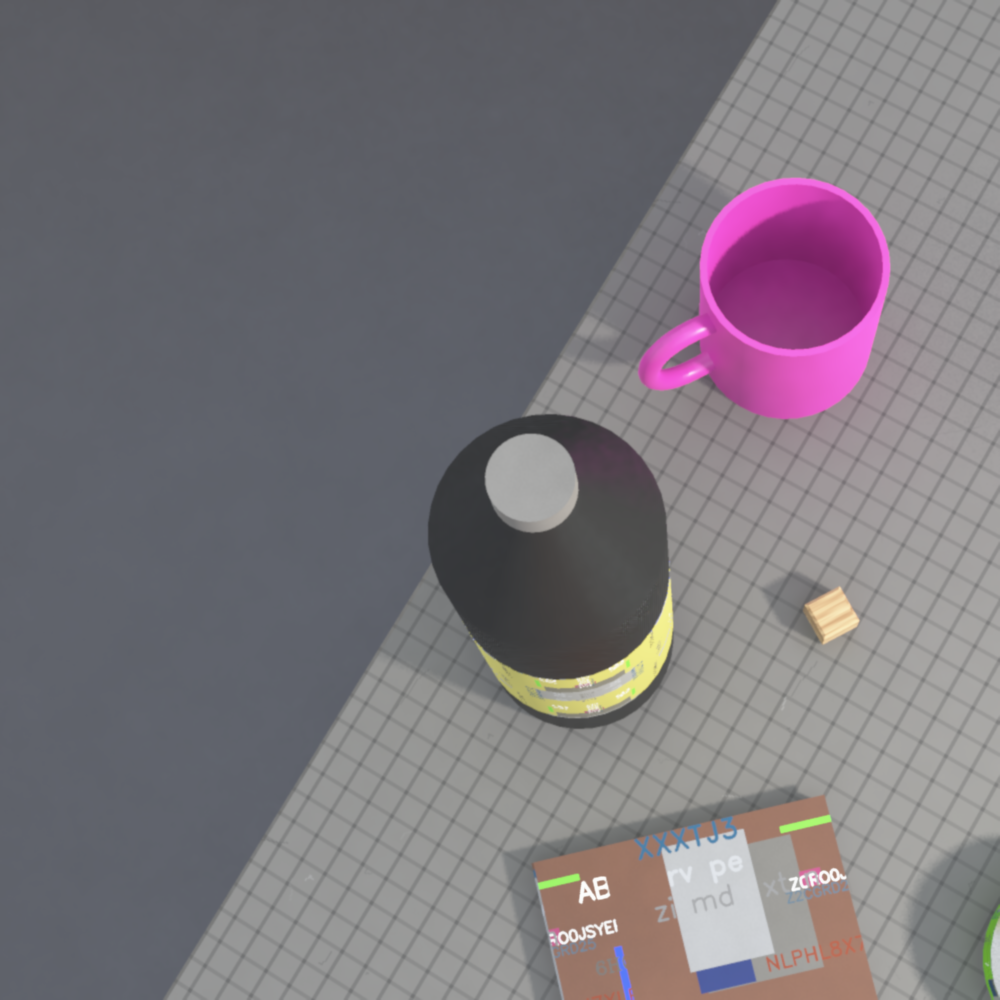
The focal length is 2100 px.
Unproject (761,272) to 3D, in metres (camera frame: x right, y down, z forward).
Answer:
(0.127, -0.111, 1.025)

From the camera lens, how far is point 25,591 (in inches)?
75.18

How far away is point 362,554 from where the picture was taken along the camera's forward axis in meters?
1.889

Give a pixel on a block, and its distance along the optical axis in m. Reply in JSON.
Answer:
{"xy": [830, 615], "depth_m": 0.968}

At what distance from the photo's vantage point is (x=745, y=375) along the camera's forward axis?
3.154ft

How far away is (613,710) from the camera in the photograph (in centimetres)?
94.7

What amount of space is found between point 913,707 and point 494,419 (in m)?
0.969

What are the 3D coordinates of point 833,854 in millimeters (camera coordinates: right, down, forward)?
(151, 160, 950)

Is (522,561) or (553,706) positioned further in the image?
(553,706)

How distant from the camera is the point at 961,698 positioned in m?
0.972

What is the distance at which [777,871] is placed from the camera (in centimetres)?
95.0

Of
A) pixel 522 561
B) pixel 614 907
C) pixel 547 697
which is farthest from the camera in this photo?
pixel 614 907

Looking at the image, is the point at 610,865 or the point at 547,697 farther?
the point at 610,865

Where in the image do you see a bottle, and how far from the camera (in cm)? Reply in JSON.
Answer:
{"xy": [558, 566], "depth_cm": 72.6}

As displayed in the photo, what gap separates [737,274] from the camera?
1.025 m

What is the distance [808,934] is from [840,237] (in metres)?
0.318

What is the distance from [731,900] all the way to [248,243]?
1154 mm

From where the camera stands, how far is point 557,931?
953 mm

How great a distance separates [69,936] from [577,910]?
38.95 inches
